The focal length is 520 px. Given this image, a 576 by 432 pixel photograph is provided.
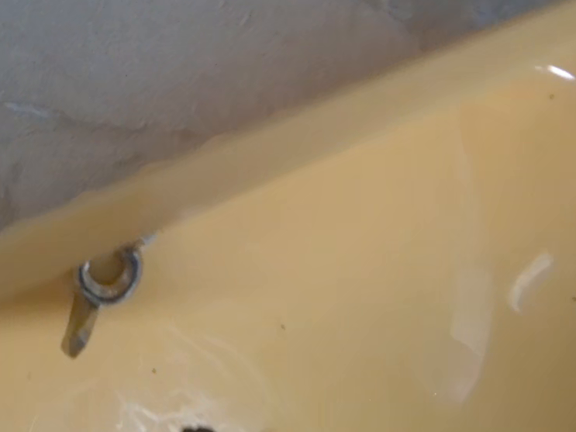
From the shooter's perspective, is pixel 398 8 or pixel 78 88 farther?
pixel 398 8

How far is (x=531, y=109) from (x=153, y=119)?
89mm

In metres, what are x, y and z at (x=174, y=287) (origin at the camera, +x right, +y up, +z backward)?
(-0.025, -0.015, -0.119)

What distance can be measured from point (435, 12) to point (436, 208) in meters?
0.04

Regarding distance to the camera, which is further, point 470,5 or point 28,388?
point 470,5

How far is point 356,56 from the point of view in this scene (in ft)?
0.43

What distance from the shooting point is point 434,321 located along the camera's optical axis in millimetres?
148

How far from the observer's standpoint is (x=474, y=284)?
151 millimetres

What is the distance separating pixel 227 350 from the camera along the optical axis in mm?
127

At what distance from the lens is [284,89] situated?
0.13 m

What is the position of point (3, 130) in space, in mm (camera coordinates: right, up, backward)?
(-60, 17, -100)

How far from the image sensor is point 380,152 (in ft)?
0.44

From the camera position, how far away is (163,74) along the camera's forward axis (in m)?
0.11

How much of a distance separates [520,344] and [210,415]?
0.08m

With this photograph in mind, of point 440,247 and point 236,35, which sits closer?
point 236,35

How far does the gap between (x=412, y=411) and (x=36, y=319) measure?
94 millimetres

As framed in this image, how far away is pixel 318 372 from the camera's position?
138 mm
